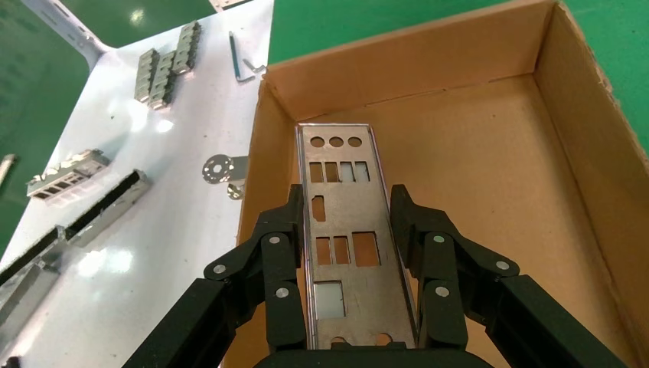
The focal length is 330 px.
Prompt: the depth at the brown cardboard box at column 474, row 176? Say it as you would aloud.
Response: eight inches

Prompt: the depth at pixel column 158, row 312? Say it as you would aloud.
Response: fourteen inches

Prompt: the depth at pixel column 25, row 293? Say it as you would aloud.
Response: seventeen inches

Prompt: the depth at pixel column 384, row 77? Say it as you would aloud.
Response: nine inches

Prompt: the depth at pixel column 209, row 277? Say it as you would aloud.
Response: four inches

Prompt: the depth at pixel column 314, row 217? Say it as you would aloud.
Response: seven inches

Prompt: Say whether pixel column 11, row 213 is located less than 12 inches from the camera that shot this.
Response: no

